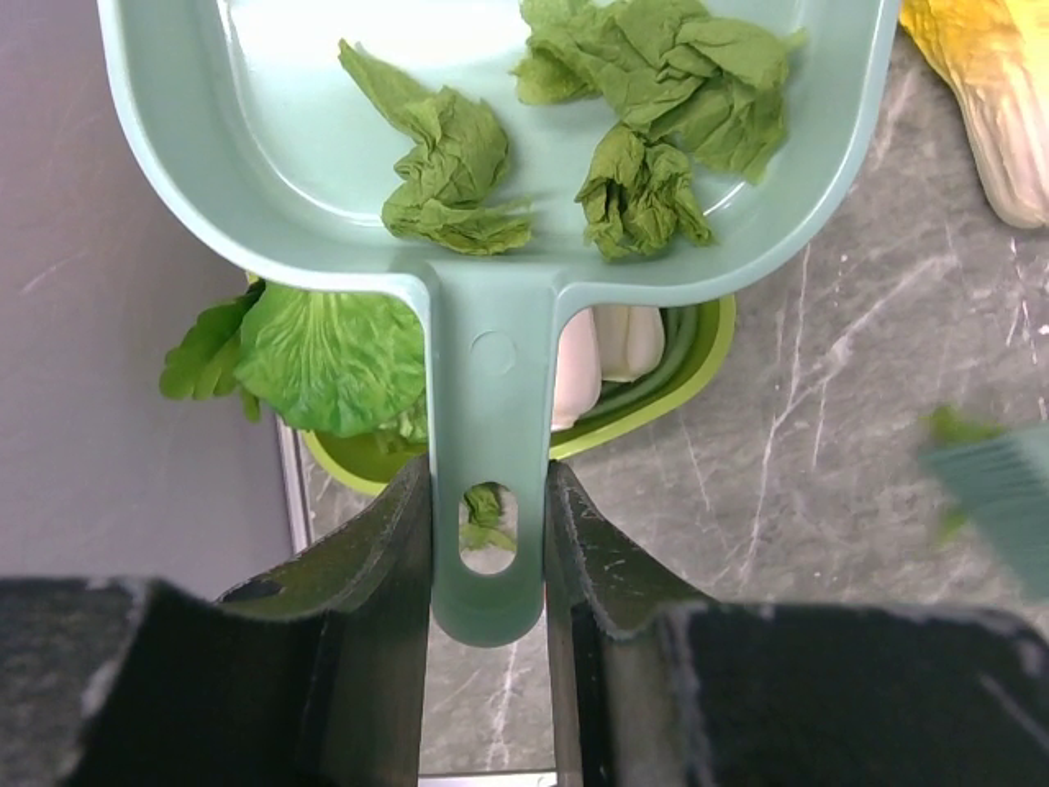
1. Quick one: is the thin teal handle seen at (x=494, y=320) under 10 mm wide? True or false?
false
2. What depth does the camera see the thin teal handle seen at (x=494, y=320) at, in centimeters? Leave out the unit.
12.8
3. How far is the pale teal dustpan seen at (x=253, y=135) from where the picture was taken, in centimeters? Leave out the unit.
14.3
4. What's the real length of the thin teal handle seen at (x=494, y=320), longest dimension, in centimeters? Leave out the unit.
8.6
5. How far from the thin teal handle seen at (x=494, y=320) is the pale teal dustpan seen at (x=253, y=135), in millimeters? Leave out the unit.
72
